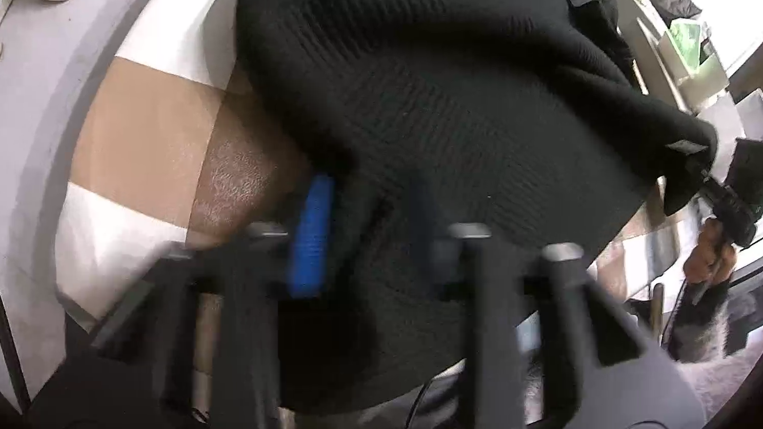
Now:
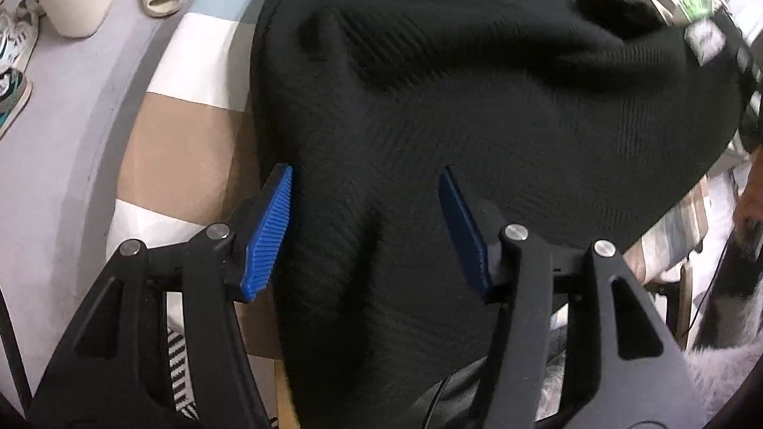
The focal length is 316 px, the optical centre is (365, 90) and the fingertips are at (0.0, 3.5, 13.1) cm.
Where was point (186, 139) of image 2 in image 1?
[156, 115]
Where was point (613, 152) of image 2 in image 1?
[599, 158]
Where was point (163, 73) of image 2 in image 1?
[135, 37]
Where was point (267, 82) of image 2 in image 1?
[259, 48]
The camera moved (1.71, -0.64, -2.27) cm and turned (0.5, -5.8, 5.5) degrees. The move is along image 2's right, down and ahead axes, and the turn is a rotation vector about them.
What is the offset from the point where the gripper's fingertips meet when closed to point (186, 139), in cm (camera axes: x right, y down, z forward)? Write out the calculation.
Same point in image 1: (156, 115)
Lens distortion: too large to triangulate
Depth: about 16.4 cm
Right of the camera: about -10.6 cm
Down from the camera: about 2.9 cm
From the fingertips = (right, down, depth) - fingertips = (-10.6, 2.9, 16.4) - (0.0, 3.5, 13.1) = (-10.6, -0.6, 3.3) cm
Is that point where the fingertips would close? no
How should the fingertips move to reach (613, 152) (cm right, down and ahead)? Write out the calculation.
Same point in image 1: (599, 158)
Lens distortion: too large to triangulate
Depth: about 20.1 cm
Right of the camera: about 20.8 cm
Down from the camera: about 5.2 cm
From the fingertips = (right, down, depth) - fingertips = (20.8, 5.2, 20.1) - (0.0, 3.5, 13.1) = (20.8, 1.7, 7.0) cm
Is that point where the fingertips would close? no
